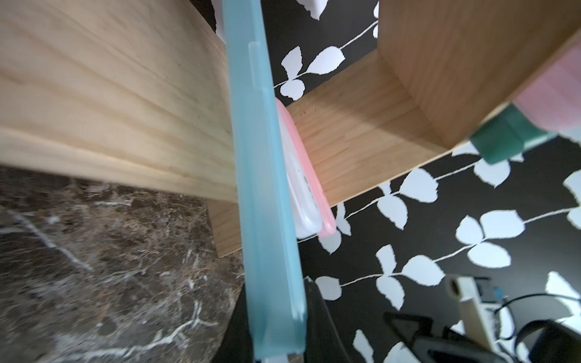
The estimated depth of the spot at x=139, y=76 from the camera is 9.5 cm.
The estimated depth of the spot at x=396, y=114 from the camera is 31.8 cm.
The Euclidean distance from the spot at x=461, y=247 to the spot at x=410, y=206 measures 16.2 cm.
The distance from the spot at x=139, y=76 to the spot at x=350, y=327 is 80.0 cm.
Comparing the spot at x=364, y=315 with the spot at x=410, y=317, the nearer to the camera is the spot at x=410, y=317.
The camera depth at the spot at x=410, y=206 is 64.9 cm.
